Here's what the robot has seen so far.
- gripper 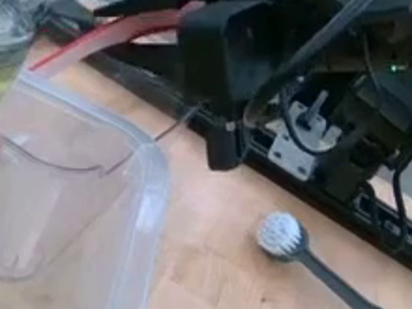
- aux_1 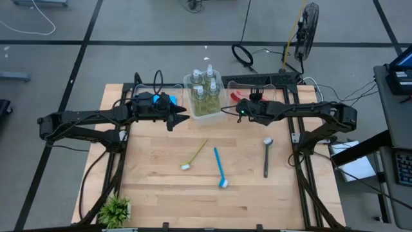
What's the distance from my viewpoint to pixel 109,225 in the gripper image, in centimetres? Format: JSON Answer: {"value_cm": 30.0}
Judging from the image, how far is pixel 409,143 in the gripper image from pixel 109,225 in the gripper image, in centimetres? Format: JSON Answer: {"value_cm": 41.2}
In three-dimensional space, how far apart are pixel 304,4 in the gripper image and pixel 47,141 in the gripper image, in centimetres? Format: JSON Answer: {"value_cm": 16.1}
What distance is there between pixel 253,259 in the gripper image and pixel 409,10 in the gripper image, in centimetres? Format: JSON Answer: {"value_cm": 29.7}
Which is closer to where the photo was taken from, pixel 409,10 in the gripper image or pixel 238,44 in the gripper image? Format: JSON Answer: {"value": "pixel 409,10 in the gripper image"}
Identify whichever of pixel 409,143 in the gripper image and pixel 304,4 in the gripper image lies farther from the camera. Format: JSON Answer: {"value": "pixel 409,143 in the gripper image"}
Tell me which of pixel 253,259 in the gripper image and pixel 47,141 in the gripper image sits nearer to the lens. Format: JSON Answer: {"value": "pixel 47,141 in the gripper image"}
